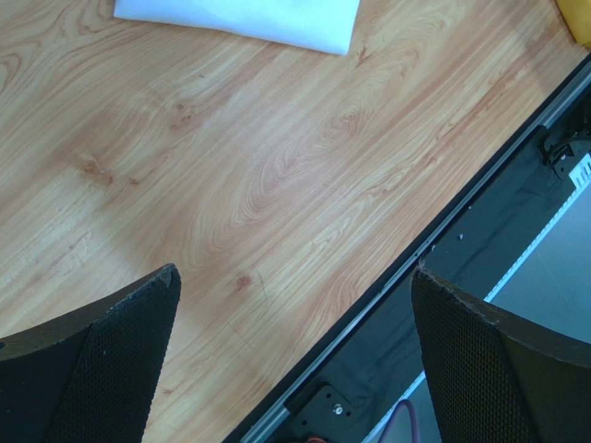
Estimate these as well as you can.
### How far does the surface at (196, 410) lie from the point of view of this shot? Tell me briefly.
Along the camera's viewing axis, the surface at (196, 410) is 40.6 cm out.

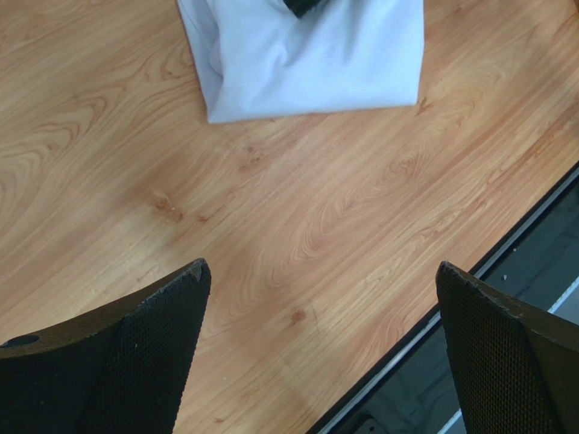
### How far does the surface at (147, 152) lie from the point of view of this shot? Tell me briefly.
Along the camera's viewing axis, the surface at (147, 152) is 34.6 cm out.

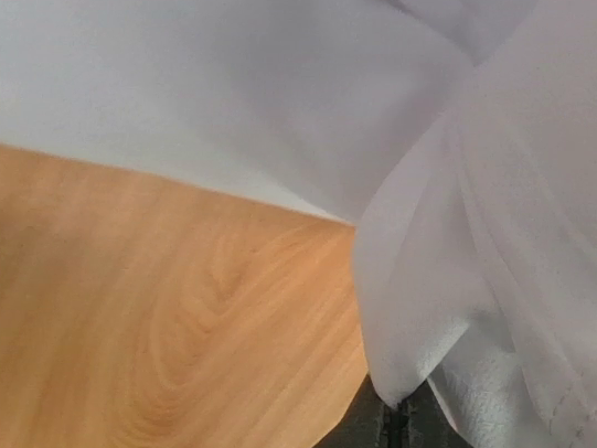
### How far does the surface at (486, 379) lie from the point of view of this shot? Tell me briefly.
Along the camera's viewing axis, the surface at (486, 379) is 12.9 cm out.

